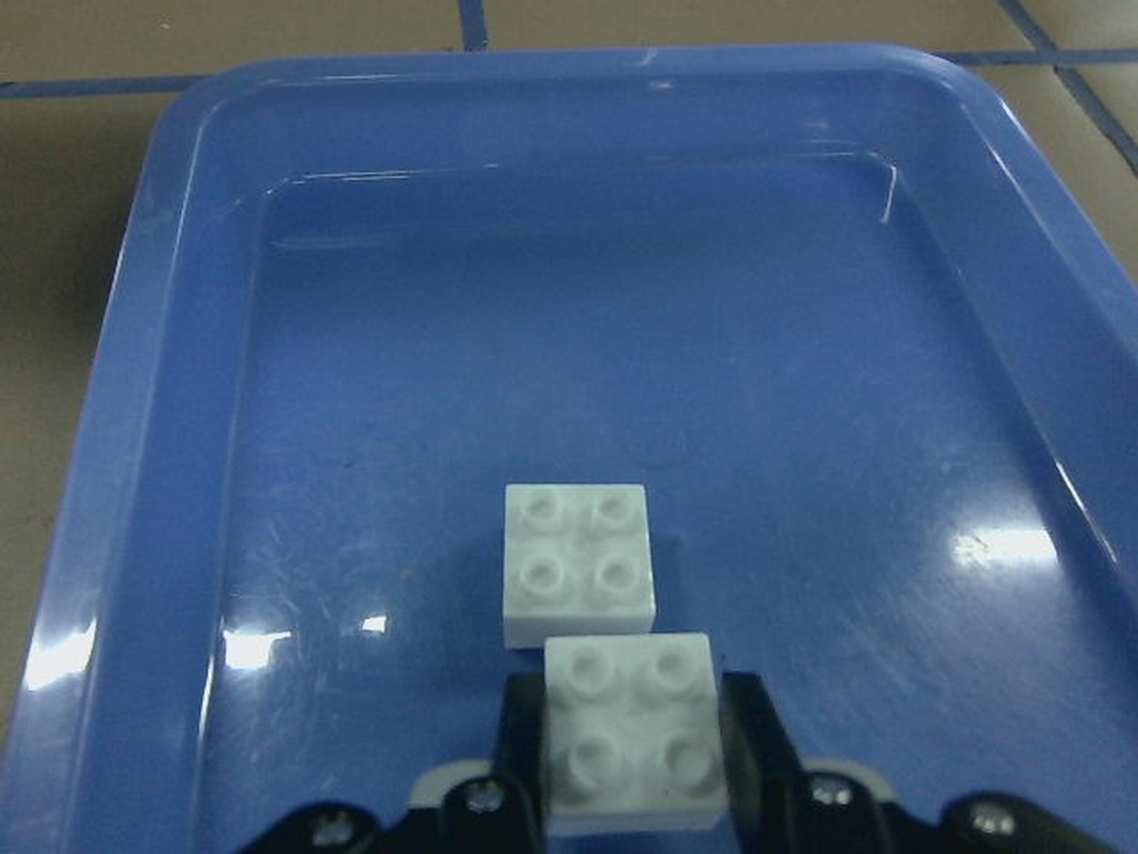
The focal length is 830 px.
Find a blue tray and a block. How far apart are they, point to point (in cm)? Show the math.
Blue tray: at (788, 289), depth: about 25.9 cm
Block: at (578, 555), depth: about 18.1 cm
Offset across the image: about 9.7 cm
Depth offset = 25.9 - 18.1 = 7.8 cm
Straight-line distance = sqrt(offset across the image^2 + depth offset^2) = sqrt(9.7^2 + 7.8^2) = 12.4 cm
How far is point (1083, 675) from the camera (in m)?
0.192
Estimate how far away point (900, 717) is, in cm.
18.4
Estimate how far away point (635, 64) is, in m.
0.272
